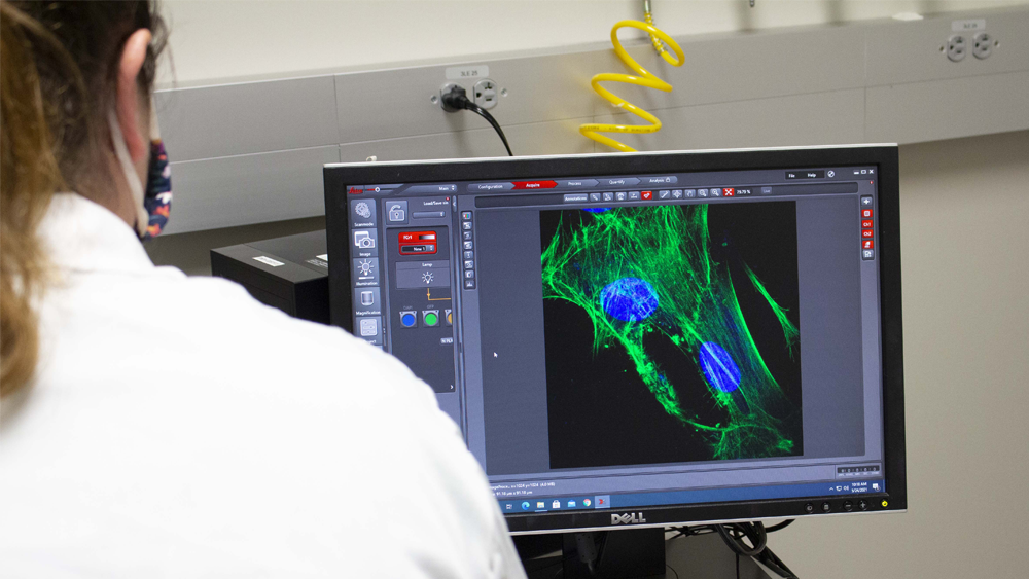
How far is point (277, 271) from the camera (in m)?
0.979
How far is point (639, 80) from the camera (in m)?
1.526
